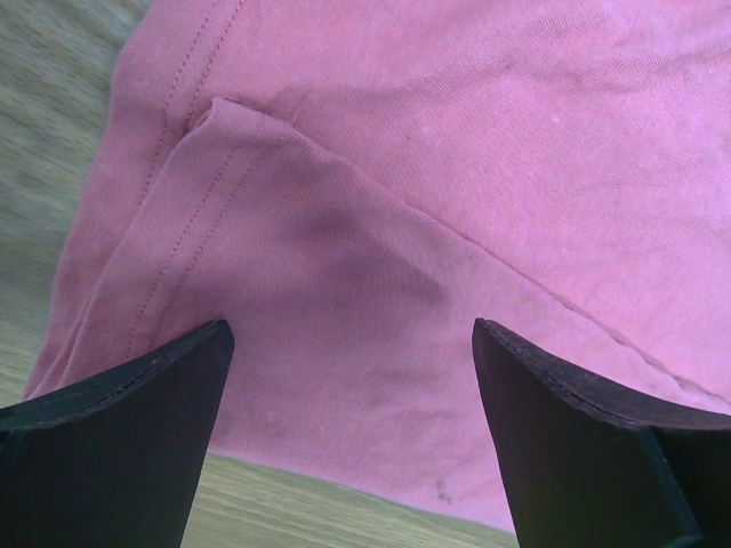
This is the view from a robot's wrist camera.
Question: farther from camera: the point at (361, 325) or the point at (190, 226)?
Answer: the point at (361, 325)

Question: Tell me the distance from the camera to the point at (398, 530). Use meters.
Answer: roughly 0.202 m

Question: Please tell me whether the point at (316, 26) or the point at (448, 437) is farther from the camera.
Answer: the point at (448, 437)

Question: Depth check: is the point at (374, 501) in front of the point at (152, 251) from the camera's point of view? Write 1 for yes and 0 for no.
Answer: 0

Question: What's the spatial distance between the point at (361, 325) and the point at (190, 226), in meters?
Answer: roughly 0.067 m

